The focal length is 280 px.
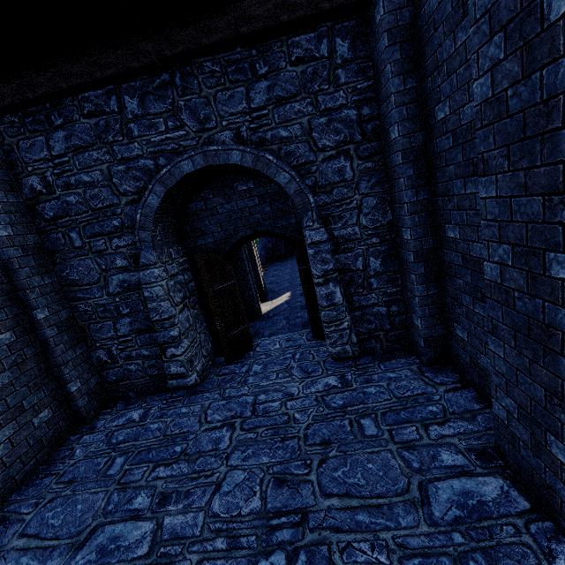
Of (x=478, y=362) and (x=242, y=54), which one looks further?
(x=242, y=54)

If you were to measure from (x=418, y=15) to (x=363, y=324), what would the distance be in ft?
15.1

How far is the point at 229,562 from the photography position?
273cm

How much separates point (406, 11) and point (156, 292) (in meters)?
5.64

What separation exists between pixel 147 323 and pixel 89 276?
1.41m

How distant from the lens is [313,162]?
480 centimetres

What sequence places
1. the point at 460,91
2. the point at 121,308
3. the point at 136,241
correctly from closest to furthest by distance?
the point at 460,91
the point at 136,241
the point at 121,308

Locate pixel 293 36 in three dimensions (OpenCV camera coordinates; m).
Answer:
(0.17, -3.81, 4.38)

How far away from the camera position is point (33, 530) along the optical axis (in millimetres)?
3555

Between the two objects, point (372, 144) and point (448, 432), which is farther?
point (372, 144)

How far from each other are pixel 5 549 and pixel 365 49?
8282 millimetres

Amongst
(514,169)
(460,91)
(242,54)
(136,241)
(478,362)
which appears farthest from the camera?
(136,241)

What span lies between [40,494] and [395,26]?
815 centimetres

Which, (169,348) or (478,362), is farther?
(169,348)

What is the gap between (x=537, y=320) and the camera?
2156mm

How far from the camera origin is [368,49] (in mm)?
4383

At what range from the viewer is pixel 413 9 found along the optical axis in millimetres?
3635

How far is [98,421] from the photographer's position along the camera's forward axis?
5570mm

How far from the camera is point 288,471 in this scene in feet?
11.6

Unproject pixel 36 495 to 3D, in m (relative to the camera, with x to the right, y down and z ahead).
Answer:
(-3.56, 3.09, 4.09)

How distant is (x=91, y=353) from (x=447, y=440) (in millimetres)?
6498

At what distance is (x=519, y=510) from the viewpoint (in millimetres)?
2605

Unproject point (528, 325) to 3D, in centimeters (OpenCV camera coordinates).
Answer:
(197, 34, 226)
